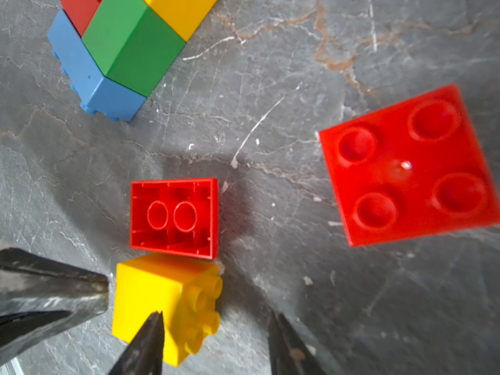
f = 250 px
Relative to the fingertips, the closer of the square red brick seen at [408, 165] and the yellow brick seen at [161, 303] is the yellow brick.
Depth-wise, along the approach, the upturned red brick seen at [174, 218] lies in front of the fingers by 0.031 metres.
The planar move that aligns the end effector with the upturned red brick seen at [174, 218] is 0.021 metres to the left and 0.024 metres up.
